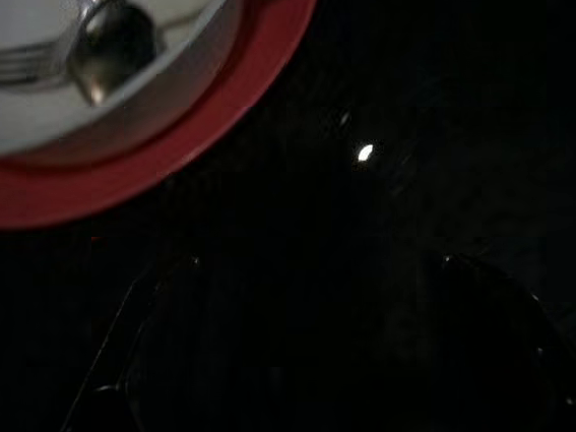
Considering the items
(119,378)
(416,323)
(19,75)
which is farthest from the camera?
(19,75)

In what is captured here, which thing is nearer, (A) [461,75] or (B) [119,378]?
(B) [119,378]

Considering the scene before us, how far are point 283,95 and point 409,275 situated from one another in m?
0.084

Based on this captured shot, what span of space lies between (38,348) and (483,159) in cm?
16.1

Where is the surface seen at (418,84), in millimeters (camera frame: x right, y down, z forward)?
(48, -48, 153)

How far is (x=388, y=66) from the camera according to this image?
0.519 ft

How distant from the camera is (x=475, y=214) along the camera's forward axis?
0.129 metres

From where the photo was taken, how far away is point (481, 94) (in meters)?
0.147

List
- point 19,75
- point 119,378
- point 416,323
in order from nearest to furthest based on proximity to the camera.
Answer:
point 119,378
point 416,323
point 19,75

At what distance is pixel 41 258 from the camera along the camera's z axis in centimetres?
15.1

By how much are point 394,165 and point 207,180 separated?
6.6 cm

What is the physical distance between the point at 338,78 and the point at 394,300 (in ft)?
0.285

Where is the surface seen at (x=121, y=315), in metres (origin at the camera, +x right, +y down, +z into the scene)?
(-0.030, 0.018, 0.074)

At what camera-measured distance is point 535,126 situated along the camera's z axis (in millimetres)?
138

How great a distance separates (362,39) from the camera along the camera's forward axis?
0.544ft

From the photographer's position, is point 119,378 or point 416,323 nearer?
point 119,378

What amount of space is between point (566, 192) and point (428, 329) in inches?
2.47

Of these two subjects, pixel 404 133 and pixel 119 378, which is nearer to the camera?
pixel 119 378

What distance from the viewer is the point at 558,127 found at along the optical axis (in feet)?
0.450

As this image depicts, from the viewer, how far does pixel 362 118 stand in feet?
0.494

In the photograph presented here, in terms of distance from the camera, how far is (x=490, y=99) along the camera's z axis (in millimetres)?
146

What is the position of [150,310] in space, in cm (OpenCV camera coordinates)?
(-2.5, 1.7, 7.5)
